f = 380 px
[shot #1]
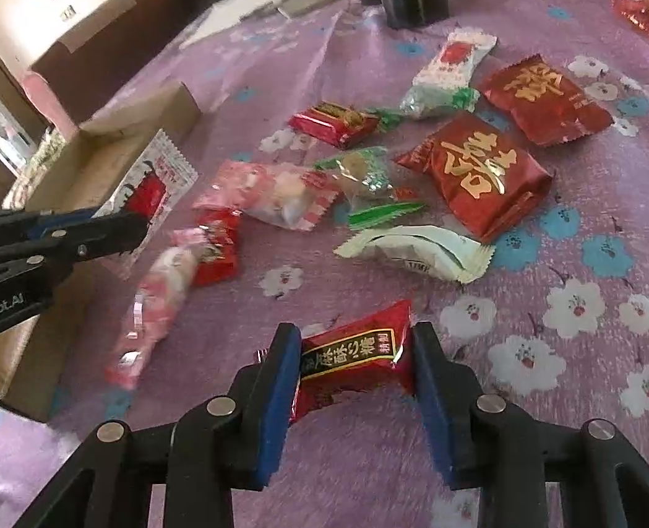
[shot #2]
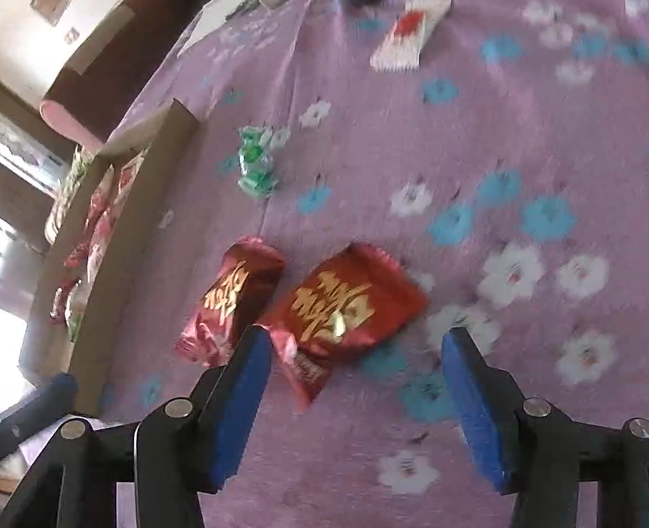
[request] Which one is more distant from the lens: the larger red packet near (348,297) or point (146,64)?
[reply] point (146,64)
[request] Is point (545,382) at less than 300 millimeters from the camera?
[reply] yes
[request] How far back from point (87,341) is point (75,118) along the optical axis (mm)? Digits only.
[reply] 905
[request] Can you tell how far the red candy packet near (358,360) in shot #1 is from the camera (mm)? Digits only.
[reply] 110
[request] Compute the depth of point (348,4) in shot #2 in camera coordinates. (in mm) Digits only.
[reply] 288
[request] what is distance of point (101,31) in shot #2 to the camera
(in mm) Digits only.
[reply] 1189
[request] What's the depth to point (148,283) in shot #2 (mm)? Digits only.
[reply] 277
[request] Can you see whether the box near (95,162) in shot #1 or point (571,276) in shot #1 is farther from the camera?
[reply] box near (95,162) in shot #1
